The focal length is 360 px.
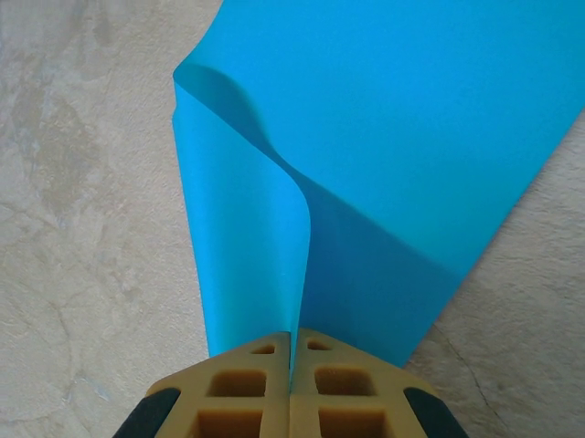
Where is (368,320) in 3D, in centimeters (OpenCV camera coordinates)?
(1.9, 2.5, 8.5)

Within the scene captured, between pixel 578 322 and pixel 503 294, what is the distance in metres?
0.01

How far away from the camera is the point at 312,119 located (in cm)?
9.2

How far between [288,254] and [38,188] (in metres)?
0.13

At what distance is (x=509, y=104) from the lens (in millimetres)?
72

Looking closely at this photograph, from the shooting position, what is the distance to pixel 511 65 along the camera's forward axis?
7.2cm

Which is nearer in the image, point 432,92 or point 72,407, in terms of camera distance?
point 432,92

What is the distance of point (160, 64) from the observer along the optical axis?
123 mm

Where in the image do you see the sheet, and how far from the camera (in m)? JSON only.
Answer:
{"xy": [411, 119], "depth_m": 0.081}

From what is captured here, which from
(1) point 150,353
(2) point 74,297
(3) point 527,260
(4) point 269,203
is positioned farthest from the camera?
(2) point 74,297

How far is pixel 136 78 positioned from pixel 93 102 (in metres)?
0.03

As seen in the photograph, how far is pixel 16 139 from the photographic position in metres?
0.17

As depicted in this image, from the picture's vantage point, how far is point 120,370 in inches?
5.07

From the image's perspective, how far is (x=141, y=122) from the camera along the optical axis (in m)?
0.13

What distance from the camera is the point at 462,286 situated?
0.256ft

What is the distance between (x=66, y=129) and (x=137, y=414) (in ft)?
0.43

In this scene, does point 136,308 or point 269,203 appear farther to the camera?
point 136,308

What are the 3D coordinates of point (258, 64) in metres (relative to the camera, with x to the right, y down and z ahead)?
(-0.009, -0.043, 0.101)
